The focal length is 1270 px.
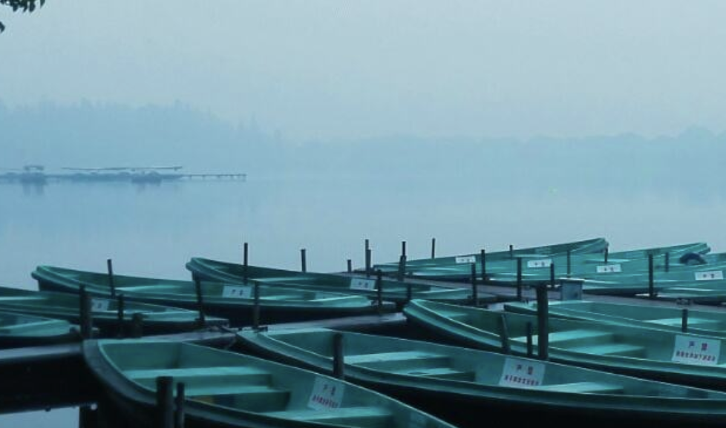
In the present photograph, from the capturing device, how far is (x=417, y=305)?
18.7 m

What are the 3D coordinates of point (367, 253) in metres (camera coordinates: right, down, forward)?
(0.10, 0.91, 29.64)

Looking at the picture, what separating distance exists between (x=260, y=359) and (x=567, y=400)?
333 cm

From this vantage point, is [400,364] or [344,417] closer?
[344,417]

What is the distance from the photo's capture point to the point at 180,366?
1490cm

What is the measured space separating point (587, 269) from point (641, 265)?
5.06ft

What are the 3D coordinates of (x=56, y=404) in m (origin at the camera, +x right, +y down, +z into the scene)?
(-3.91, 2.43, 16.39)

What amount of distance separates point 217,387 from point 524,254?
19515 mm

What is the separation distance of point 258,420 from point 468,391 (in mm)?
3017

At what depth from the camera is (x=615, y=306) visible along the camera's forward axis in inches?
757

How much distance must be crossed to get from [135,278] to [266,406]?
12.1 m

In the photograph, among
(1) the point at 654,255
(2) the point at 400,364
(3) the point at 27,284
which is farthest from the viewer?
(3) the point at 27,284

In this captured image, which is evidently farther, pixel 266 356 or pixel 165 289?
pixel 165 289

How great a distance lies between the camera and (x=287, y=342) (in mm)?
16035

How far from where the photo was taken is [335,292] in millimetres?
23313

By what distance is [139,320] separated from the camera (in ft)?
55.6

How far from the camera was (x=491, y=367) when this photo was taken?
1462cm

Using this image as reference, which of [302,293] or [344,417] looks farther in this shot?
[302,293]

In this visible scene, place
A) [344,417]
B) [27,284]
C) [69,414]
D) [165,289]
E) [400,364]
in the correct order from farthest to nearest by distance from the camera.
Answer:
1. [27,284]
2. [165,289]
3. [69,414]
4. [400,364]
5. [344,417]

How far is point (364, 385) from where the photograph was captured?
14205mm

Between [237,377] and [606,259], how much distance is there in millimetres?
17119

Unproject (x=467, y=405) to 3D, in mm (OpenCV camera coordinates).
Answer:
(1100, 2018, 13509)

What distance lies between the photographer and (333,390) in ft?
40.4
